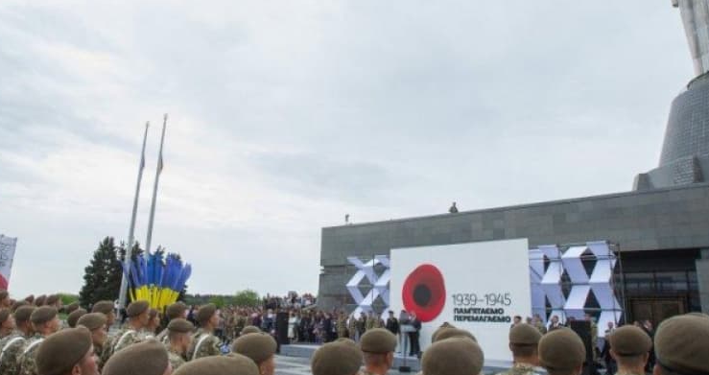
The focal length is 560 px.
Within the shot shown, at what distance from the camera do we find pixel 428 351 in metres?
3.11

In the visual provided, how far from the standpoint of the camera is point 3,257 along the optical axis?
20966 millimetres

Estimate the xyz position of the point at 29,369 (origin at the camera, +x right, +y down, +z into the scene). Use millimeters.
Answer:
(-2881, 1610, 4789)

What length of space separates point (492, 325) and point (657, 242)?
11796 millimetres

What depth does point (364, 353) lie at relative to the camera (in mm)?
4306

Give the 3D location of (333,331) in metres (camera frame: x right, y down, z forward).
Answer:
(-1.04, 6.31, 25.13)

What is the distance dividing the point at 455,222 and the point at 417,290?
12824 mm

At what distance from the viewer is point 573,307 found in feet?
56.0

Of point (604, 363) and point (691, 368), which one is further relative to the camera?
point (604, 363)

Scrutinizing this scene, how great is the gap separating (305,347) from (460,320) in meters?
7.49

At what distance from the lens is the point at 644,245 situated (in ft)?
80.8

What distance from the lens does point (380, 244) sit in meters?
33.2

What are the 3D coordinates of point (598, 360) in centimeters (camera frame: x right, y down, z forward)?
(601, 428, 1498)

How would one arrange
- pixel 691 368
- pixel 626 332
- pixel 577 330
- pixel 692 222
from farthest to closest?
pixel 692 222 > pixel 577 330 > pixel 626 332 > pixel 691 368

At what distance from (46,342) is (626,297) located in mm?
26398

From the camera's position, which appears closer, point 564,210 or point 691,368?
point 691,368

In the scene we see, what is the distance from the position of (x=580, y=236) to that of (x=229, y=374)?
26.2m

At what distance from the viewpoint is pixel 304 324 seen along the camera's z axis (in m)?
26.0

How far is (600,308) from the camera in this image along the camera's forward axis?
17077mm

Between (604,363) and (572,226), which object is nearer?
(604,363)

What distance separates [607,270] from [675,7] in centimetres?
1741

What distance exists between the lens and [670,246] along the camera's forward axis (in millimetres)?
23990

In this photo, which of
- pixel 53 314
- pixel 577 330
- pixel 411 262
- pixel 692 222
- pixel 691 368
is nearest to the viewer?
pixel 691 368
